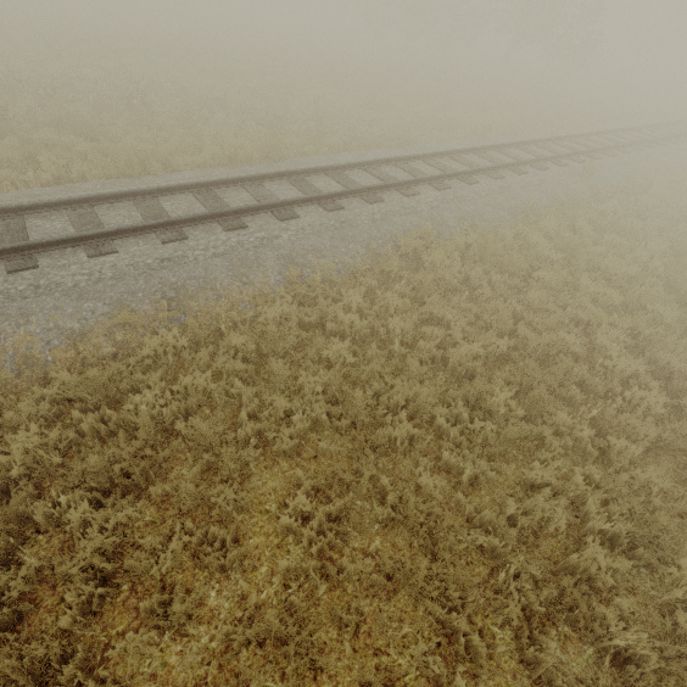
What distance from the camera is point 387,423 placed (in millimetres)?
5511

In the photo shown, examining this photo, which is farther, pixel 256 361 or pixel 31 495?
pixel 256 361

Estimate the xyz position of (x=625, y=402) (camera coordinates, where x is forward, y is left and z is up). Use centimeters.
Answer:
(628, -471, -100)

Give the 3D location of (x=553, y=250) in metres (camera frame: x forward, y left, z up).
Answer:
(9.09, -4.95, 2.17)

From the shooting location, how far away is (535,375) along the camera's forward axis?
6.02 meters

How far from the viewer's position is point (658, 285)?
9061 mm

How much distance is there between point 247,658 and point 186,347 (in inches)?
161

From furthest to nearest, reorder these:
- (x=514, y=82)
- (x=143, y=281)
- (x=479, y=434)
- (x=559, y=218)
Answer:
(x=514, y=82)
(x=559, y=218)
(x=143, y=281)
(x=479, y=434)

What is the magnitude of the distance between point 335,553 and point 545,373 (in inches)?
179

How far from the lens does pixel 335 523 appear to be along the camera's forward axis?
4609 mm

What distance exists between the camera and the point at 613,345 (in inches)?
272

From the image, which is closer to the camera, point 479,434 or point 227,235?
point 479,434

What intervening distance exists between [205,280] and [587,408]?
6.80 m

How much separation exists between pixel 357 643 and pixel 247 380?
146 inches

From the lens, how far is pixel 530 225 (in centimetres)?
1085

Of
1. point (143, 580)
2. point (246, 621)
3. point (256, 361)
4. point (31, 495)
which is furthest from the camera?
point (256, 361)

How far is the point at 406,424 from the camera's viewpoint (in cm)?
559

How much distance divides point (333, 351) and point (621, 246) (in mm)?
9332

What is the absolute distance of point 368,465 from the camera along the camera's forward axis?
508 cm

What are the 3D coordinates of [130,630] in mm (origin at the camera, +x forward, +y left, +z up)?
(3702, 2038, -2768)

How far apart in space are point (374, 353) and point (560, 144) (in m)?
15.0

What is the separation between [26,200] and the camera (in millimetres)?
8339

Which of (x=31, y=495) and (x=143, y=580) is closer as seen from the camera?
(x=143, y=580)
